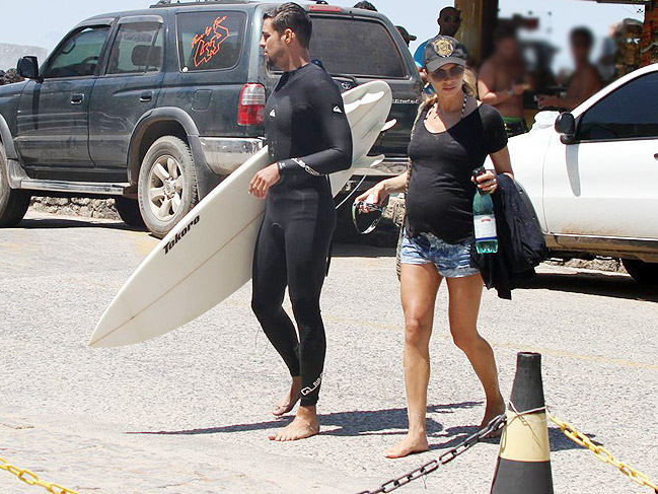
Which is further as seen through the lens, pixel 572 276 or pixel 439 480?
pixel 572 276

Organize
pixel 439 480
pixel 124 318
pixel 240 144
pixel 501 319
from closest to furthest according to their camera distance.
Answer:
pixel 439 480, pixel 124 318, pixel 501 319, pixel 240 144

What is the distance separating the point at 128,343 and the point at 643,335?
6195 mm

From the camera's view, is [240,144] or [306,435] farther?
[240,144]

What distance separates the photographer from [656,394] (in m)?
13.8

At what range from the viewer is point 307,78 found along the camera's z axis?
11.6 metres

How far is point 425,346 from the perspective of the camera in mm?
11047

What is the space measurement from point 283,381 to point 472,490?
407 centimetres

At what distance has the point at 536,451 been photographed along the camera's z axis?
8336mm

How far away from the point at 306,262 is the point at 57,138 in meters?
16.1

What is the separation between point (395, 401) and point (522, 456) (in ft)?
15.9

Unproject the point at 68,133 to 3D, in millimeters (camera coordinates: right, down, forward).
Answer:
(-2881, -1256, 26998)

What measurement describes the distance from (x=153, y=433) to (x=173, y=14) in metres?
14.1

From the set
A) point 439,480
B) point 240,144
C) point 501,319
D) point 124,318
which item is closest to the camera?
point 439,480

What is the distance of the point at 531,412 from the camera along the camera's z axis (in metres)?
8.43

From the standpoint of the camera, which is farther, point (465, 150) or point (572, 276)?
point (572, 276)

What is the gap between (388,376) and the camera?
14.3 m

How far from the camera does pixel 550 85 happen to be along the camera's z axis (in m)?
19.6

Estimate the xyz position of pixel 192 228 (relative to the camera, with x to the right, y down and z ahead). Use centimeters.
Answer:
(-69, -9, 1233)

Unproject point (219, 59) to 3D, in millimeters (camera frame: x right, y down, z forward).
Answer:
(-1085, -1858, 24187)

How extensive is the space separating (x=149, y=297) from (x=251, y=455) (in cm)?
171

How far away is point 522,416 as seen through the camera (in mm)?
8430

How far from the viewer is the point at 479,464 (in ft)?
35.5
